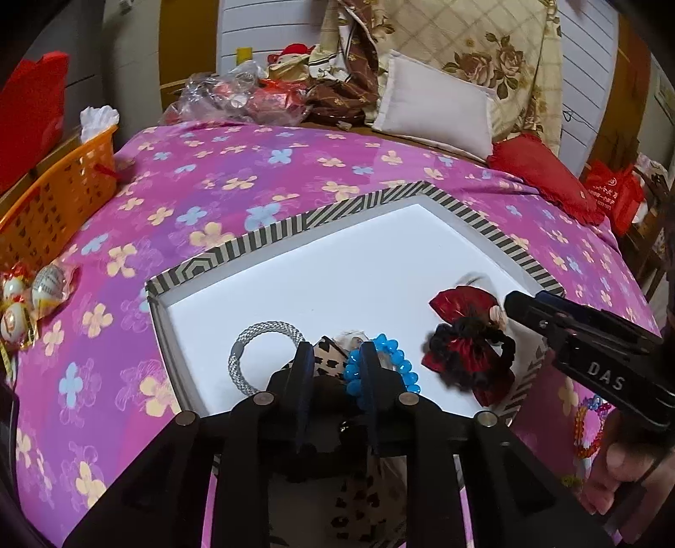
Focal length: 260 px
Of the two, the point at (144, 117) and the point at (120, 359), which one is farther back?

point at (144, 117)

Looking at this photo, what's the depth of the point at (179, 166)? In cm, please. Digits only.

35.7

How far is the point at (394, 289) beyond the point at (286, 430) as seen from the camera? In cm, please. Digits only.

15.7

